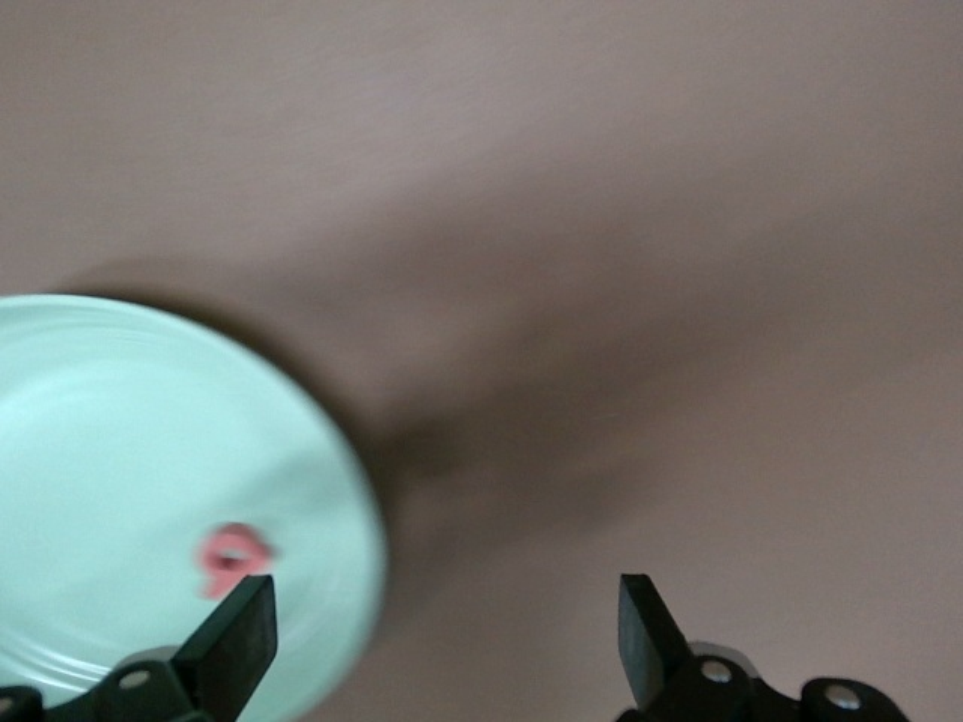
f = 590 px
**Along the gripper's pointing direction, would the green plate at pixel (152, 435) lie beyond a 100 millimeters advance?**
No

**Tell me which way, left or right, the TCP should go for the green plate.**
left

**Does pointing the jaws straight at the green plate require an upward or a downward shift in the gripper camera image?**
up

